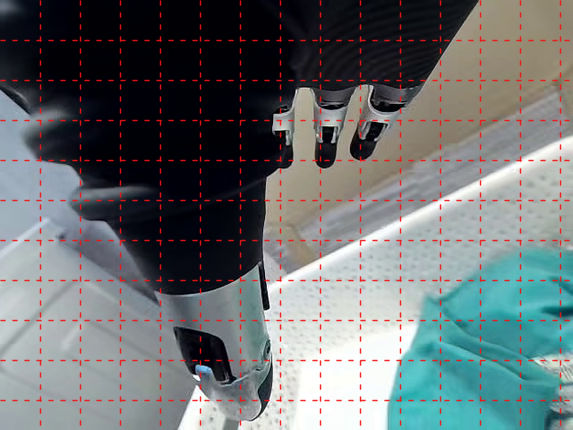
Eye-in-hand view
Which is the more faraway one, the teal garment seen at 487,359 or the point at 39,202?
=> the point at 39,202
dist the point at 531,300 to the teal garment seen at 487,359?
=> 5.3 cm
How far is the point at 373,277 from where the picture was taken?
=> 25.9 cm
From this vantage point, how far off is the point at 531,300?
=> 19.5 cm
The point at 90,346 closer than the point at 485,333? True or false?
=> false
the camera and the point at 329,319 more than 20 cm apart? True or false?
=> true
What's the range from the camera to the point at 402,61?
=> 6.6 cm
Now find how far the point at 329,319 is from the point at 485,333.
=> 13.5 cm
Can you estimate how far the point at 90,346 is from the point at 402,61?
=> 47.5 cm
